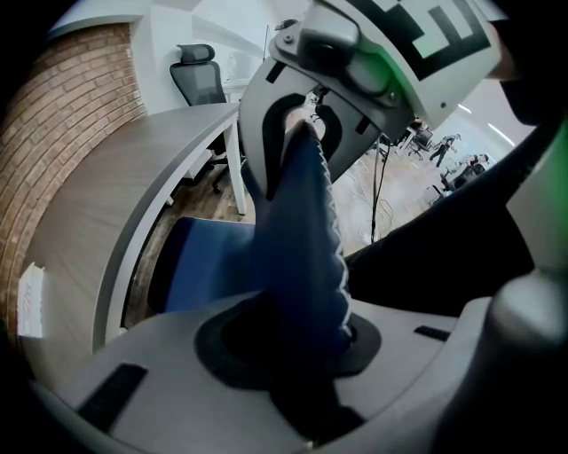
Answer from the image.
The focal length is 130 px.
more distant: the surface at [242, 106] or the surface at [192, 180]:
the surface at [192, 180]
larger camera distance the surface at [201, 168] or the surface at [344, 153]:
the surface at [201, 168]
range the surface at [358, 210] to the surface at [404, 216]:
69 cm
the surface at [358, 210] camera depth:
119 cm
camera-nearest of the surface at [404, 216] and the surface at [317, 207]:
the surface at [317, 207]
